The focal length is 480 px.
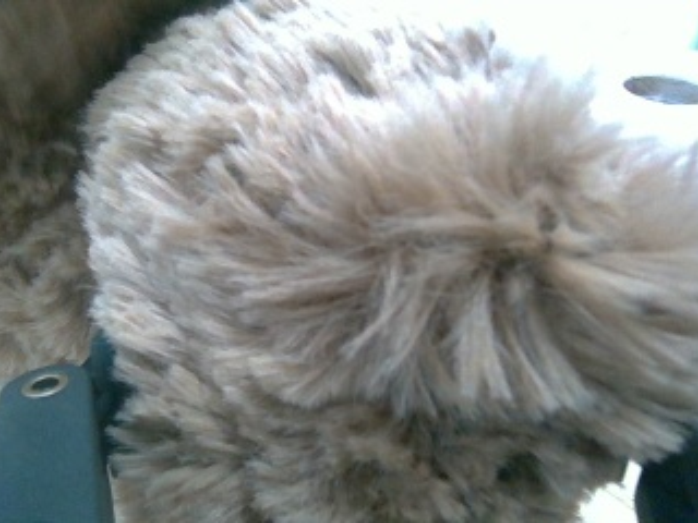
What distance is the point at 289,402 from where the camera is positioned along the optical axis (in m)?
0.06

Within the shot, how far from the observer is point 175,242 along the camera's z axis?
0.217 feet

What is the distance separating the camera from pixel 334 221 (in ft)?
0.21

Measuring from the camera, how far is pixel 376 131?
0.06m

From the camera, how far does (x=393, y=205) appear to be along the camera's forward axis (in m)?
0.06

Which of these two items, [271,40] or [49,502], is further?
[271,40]

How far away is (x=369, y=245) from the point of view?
0.06 meters

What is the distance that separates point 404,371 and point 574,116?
4.0 centimetres

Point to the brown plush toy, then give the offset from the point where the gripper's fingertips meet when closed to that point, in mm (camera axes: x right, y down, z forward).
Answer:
[411, 271], offset (9, -5, -51)

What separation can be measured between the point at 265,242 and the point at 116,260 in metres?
0.03

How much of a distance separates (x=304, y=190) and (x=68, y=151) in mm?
71

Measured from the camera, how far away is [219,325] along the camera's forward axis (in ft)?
0.21

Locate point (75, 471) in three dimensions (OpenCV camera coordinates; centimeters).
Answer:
(-3.5, 2.7, 5.7)

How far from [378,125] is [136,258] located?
0.04m

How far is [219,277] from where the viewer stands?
0.07 m

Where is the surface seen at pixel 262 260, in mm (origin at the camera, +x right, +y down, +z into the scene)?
(-12, 0, 64)
